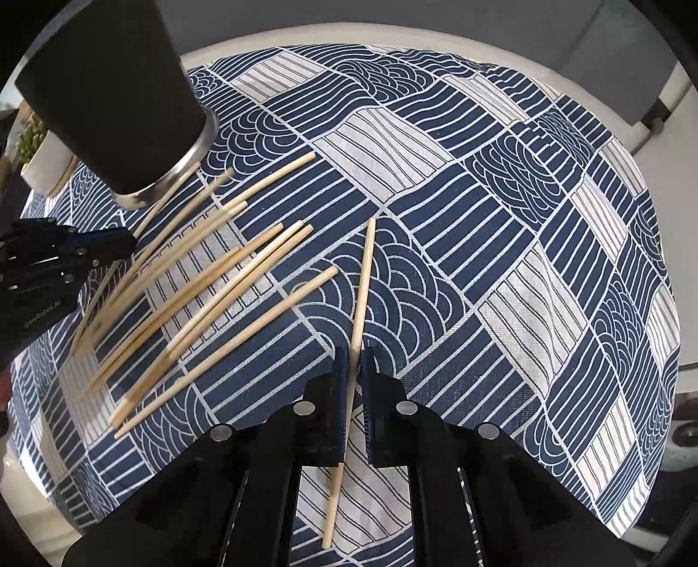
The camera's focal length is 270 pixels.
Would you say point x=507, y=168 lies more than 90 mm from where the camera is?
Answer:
Yes
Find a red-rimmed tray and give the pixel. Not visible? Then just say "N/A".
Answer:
N/A
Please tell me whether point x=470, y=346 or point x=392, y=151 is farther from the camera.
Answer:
Point x=392, y=151
